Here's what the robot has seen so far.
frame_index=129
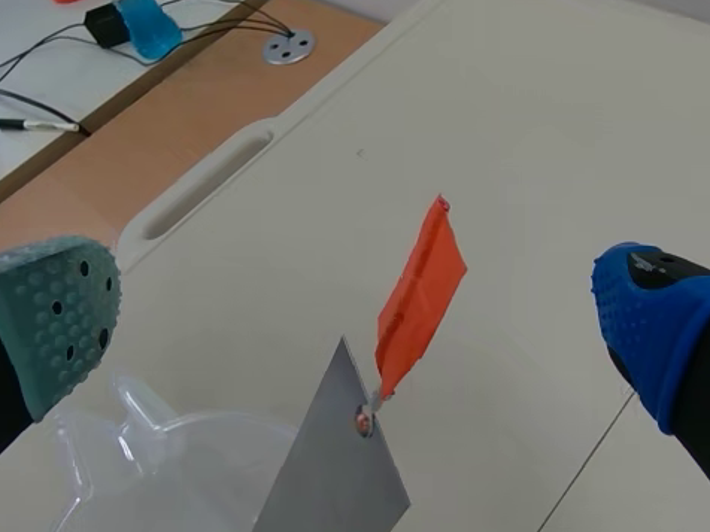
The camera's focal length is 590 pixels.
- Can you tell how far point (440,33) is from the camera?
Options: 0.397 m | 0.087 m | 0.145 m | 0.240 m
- 0.397 m
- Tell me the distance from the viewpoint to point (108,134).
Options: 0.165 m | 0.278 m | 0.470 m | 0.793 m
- 0.793 m
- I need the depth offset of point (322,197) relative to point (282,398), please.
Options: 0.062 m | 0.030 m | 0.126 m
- 0.062 m
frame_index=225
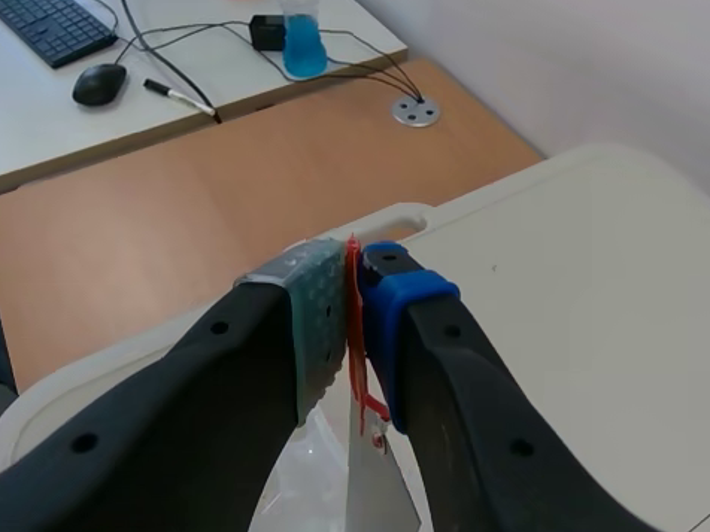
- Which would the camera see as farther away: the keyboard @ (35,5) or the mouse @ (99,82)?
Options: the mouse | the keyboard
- the keyboard
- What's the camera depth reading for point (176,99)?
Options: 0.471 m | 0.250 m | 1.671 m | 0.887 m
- 0.887 m
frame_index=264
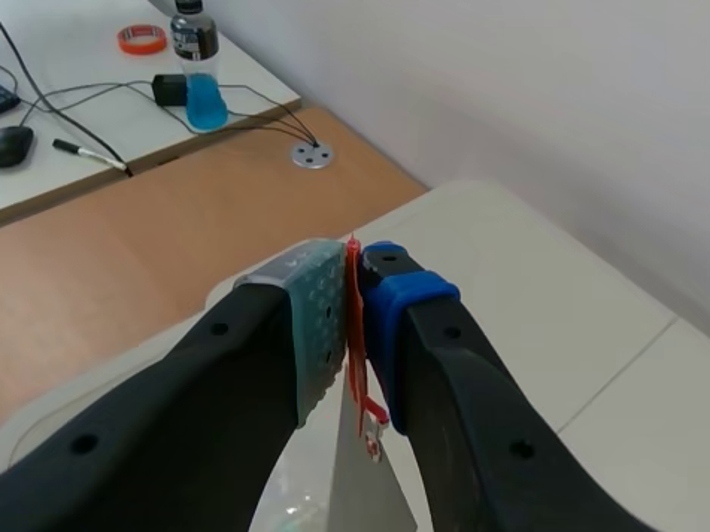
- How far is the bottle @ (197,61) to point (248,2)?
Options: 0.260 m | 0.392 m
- 0.260 m
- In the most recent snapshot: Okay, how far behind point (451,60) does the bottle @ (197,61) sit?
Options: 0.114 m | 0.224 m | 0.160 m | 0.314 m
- 0.160 m
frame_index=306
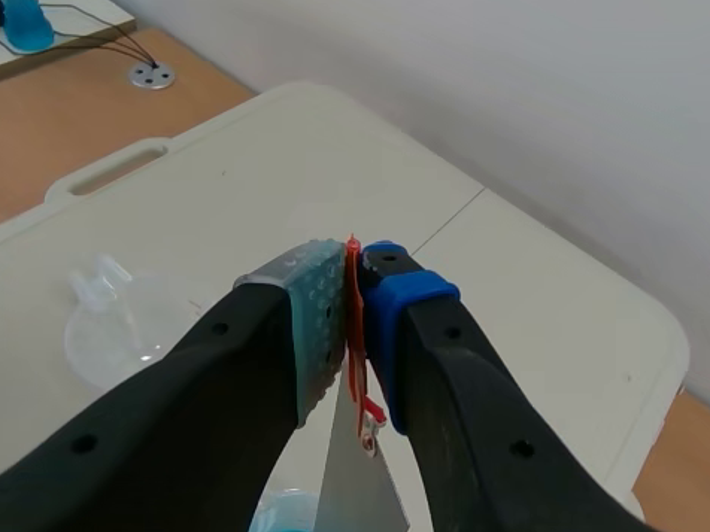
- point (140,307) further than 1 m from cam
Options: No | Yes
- No
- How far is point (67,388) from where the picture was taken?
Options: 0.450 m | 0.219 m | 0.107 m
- 0.450 m
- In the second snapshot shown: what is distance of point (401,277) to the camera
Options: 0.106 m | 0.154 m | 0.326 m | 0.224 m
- 0.106 m
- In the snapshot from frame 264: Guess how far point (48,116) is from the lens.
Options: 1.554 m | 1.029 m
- 1.029 m
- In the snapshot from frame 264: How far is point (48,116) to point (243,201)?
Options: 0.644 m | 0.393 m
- 0.393 m
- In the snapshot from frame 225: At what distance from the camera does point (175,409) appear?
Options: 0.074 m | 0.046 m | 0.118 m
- 0.074 m
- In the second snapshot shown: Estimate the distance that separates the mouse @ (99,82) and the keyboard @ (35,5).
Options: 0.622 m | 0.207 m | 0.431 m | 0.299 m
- 0.299 m
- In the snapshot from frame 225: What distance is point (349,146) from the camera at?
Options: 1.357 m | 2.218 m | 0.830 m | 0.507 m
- 0.830 m
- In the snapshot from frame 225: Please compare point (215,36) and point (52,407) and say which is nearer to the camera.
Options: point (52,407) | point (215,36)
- point (52,407)
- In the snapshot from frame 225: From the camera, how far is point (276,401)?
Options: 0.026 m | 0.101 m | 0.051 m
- 0.101 m
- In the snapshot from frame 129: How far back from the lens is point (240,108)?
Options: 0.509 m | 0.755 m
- 0.755 m
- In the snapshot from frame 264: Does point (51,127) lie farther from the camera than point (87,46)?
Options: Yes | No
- No
